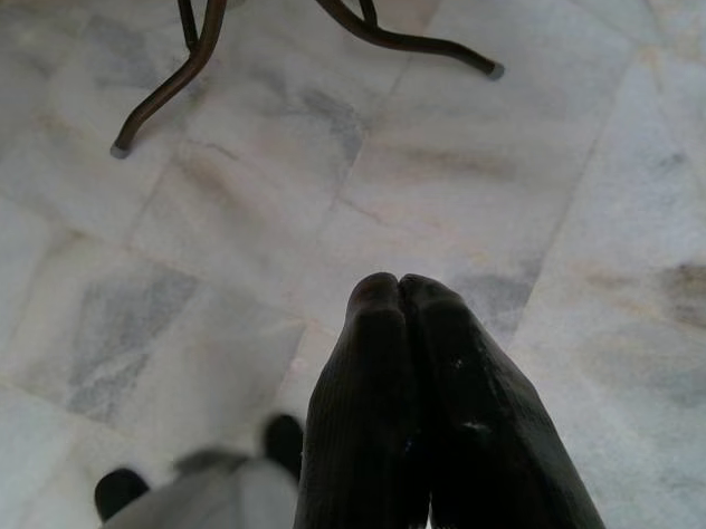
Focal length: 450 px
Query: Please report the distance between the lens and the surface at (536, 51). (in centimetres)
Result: Maybe 76.5 centimetres.
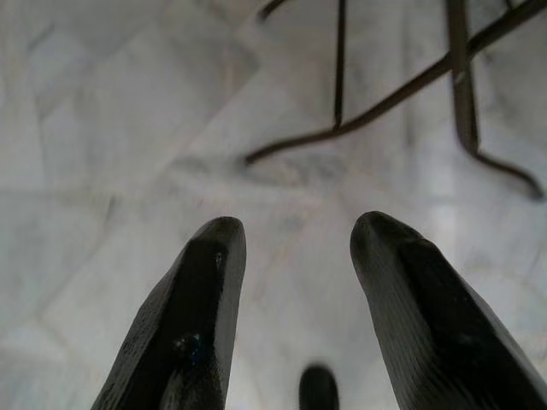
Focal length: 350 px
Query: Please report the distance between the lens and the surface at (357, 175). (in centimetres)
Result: Maybe 79.0 centimetres.
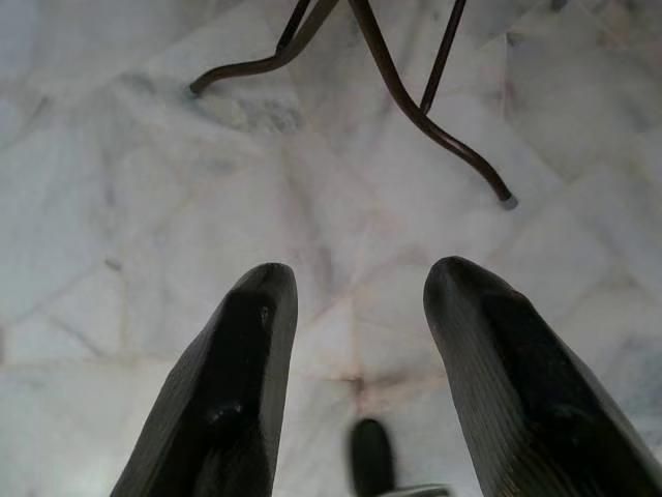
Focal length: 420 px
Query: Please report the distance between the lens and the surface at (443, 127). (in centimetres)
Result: Maybe 82.7 centimetres.
